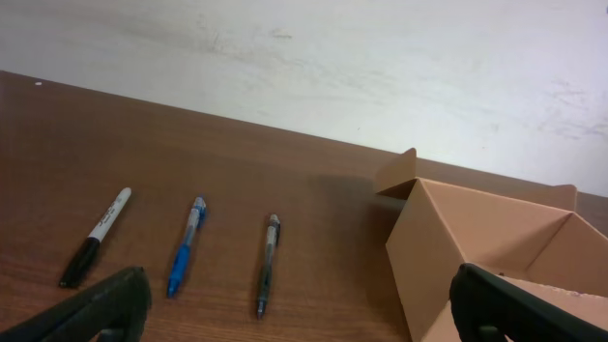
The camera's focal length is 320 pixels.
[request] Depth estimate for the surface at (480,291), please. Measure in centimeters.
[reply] Approximately 8.0 centimeters
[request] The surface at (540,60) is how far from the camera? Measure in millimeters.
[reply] Approximately 554 millimeters
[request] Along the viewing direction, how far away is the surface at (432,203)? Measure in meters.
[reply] Approximately 0.300 meters
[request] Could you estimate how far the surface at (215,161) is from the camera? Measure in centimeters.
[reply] Approximately 46.9 centimeters
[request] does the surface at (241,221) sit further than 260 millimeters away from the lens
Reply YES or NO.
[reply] YES
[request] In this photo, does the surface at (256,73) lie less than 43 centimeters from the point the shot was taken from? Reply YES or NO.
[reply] NO
